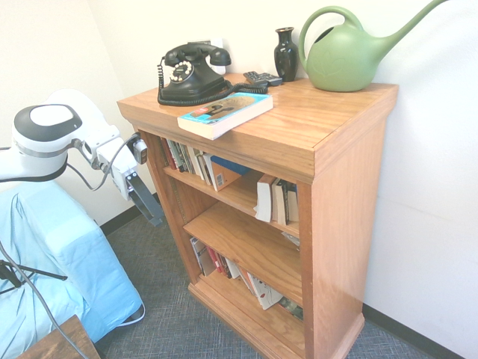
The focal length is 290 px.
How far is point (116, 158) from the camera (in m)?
0.54
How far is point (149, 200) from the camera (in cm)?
57.7
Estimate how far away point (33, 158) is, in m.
0.58
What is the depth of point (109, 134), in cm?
57.2
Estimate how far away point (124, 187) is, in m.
0.63
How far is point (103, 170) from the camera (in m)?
0.63
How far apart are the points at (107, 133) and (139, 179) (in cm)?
10.8
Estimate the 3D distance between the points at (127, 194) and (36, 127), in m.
0.22
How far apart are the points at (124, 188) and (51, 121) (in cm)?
18.4
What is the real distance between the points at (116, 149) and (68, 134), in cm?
11.6
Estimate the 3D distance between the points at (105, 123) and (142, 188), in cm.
18.3
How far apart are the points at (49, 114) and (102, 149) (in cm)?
12.9
